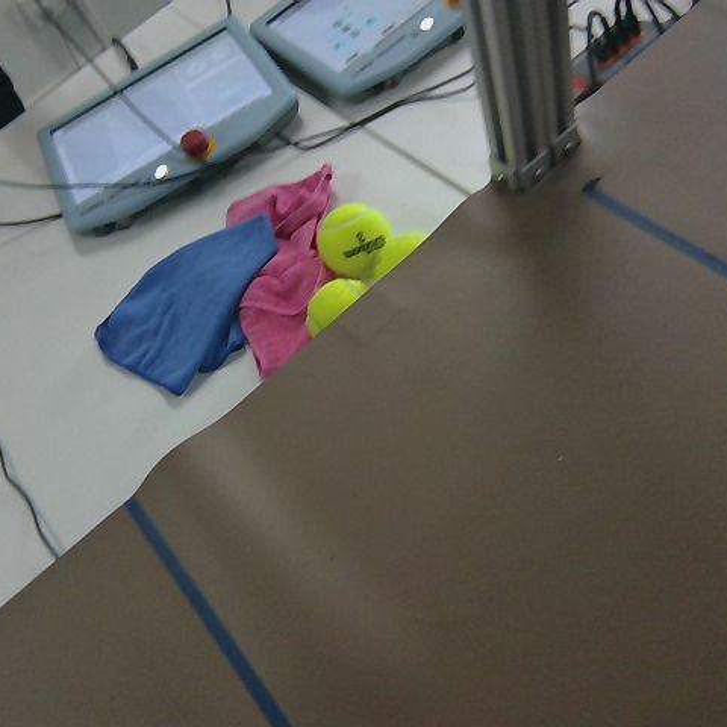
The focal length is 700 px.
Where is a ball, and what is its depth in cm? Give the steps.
Location: (355, 230)
Endpoints: (335, 273), (366, 206)
Apparent size = √((366 - 335)² + (273 - 206)²) = 74 px
Physical size ≈ 6.8 cm
Distance from the camera = focal length × physical size / apparent size = 700 × 6.8 / 74 = 64.3 cm
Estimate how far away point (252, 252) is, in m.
0.708
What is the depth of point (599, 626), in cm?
37.8
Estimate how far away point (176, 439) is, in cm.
64.1
